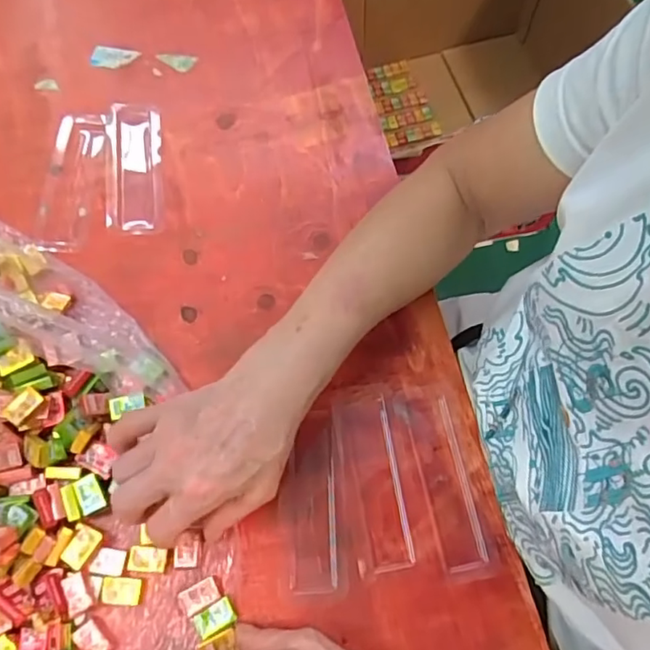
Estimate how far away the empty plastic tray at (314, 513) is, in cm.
41.0
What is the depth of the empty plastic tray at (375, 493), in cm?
41.6
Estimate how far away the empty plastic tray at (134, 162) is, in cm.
49.8
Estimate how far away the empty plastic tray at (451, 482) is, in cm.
41.6
